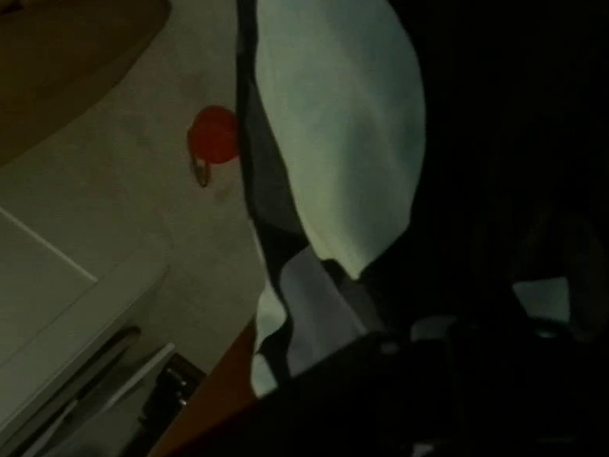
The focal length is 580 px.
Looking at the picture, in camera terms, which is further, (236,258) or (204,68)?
(236,258)

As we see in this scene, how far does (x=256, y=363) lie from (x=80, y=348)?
49.10 inches

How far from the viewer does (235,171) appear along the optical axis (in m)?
1.348

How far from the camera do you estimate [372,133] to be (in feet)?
0.578

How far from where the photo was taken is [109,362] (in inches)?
75.32

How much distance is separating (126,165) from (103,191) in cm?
14.8

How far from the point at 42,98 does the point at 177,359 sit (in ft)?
3.933

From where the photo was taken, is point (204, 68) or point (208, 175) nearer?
point (204, 68)

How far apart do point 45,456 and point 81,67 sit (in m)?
1.217

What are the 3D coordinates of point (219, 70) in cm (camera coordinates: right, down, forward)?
(-16.8, -31.9, 120.1)

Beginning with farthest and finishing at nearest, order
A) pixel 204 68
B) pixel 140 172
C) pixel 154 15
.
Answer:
pixel 140 172
pixel 204 68
pixel 154 15

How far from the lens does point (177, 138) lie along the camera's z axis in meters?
1.369

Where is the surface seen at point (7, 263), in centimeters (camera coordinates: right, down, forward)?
(-71.8, 8.8, 149.1)

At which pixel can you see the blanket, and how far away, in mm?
[347,117], 179 mm

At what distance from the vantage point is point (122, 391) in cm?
194.7

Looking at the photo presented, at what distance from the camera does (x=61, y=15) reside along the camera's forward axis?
961 mm

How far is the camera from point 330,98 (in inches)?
7.14

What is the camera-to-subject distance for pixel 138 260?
164.2 centimetres
